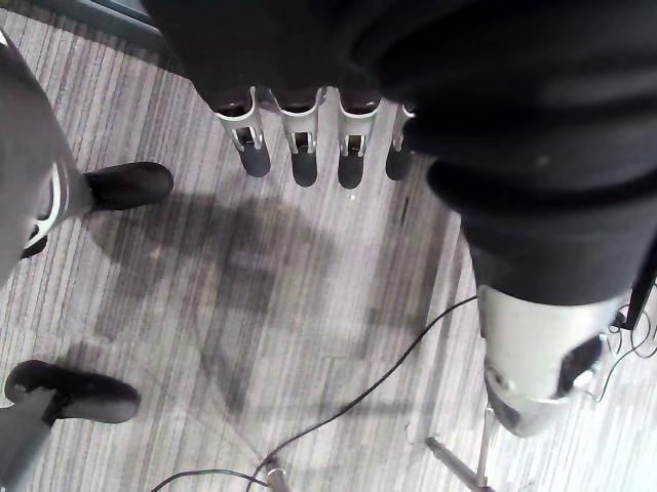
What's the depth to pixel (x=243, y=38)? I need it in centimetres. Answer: roughly 7.0 centimeters
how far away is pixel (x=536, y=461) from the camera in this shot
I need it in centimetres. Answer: roughly 100.4 centimeters
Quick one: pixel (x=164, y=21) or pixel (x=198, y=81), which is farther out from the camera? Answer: pixel (x=198, y=81)
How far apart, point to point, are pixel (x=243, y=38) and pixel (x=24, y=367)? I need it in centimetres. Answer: roughly 68.8 centimeters
